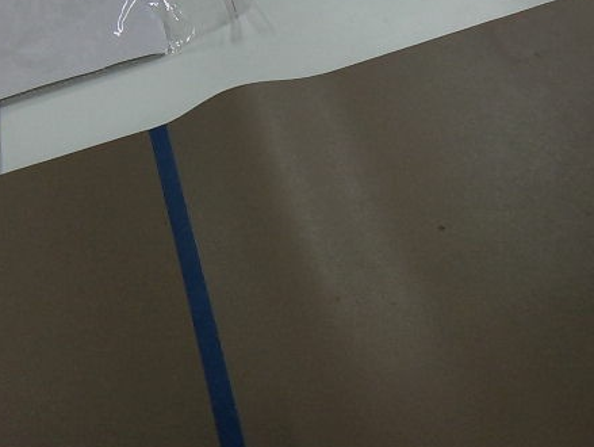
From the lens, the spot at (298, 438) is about 26.6 centimeters away.
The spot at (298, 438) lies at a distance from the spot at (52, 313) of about 13.3 centimeters.
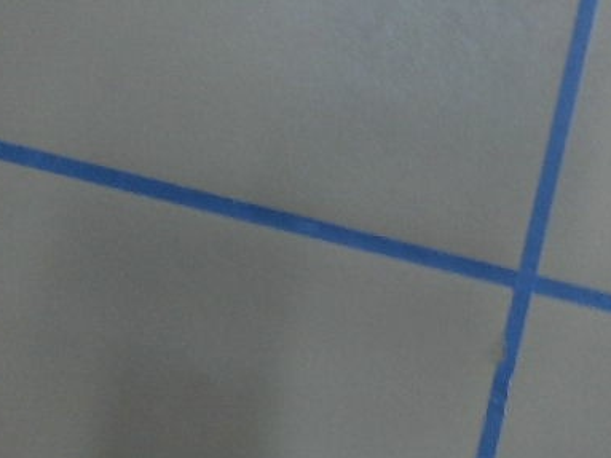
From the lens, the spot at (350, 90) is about 40.3 centimeters away.
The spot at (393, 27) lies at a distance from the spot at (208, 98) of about 10.7 centimeters.
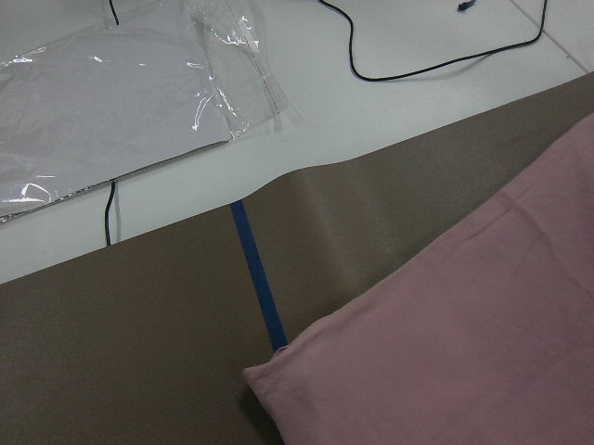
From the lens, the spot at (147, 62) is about 59.5 centimeters away.
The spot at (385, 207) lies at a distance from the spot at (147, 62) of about 44.4 centimeters.
